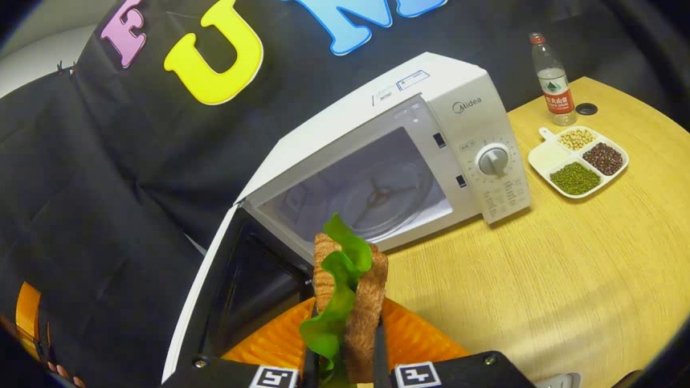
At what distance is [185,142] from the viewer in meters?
0.692

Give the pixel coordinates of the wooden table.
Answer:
(572, 275)

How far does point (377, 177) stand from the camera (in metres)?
0.479

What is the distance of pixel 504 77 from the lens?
492 millimetres

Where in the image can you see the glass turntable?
(387, 194)

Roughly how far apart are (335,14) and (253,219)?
0.545m

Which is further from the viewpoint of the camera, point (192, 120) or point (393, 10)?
point (192, 120)

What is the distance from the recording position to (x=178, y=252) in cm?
90.3

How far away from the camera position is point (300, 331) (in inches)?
3.63

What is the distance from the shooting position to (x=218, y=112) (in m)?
0.631

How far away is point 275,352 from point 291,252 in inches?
13.83

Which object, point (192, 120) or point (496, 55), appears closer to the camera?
point (496, 55)

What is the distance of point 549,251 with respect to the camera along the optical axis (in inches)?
9.98

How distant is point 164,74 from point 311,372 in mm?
888

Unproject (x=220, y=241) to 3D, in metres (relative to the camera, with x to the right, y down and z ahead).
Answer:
(-0.153, 0.067, 0.286)

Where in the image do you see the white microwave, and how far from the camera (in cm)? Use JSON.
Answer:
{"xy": [459, 114], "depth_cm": 24.5}

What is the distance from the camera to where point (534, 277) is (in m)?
0.243

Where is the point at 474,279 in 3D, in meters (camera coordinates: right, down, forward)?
(0.176, 0.133, 0.300)

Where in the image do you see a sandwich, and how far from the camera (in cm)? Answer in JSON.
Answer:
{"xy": [361, 299], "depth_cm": 11.7}

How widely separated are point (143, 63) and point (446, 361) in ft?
3.319

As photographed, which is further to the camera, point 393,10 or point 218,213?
point 218,213

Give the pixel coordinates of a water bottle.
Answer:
(551, 87)
